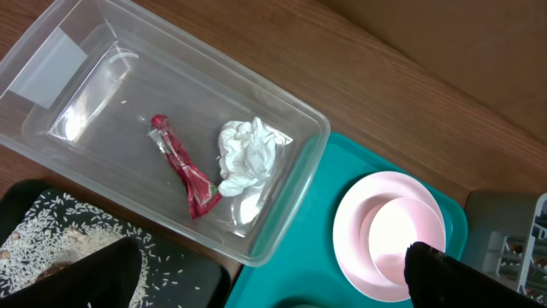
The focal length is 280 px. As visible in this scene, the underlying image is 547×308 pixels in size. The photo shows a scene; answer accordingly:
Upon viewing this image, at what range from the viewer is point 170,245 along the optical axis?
36.0 centimetres

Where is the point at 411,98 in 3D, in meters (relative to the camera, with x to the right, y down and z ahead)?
(0.235, -0.096, 0.474)

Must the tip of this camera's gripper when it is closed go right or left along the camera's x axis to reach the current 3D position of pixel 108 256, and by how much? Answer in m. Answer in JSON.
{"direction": "left", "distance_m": 0.046}

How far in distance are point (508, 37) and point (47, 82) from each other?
57.1 cm

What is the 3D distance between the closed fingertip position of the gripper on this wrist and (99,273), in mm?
51

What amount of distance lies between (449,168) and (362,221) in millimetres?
195

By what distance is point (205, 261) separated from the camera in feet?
1.20

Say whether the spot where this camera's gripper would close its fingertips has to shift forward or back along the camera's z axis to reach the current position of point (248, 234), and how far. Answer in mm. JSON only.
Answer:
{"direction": "forward", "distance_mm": 286}

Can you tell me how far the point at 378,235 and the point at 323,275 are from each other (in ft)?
0.33

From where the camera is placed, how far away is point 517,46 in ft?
1.21

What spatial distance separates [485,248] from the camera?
405 millimetres

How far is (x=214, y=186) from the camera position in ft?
1.19

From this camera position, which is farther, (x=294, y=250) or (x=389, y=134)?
(x=389, y=134)

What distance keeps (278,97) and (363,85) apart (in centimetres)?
20.3

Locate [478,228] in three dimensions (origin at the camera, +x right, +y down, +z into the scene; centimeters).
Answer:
(31.8, 11.6, 42.9)

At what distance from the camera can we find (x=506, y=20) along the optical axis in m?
0.34

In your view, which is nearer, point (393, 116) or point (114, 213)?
point (114, 213)

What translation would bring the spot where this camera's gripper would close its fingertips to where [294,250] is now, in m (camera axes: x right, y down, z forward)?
(0.029, 0.102, 0.299)

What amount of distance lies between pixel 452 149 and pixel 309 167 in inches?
12.44

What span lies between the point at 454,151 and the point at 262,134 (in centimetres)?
34.5

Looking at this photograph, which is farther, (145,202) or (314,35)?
(314,35)

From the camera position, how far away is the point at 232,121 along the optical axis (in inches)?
14.56

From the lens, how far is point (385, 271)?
39.3 centimetres

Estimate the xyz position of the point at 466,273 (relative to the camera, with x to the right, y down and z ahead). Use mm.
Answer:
(49, 30, 70)

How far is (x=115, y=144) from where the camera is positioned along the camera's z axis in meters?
0.36
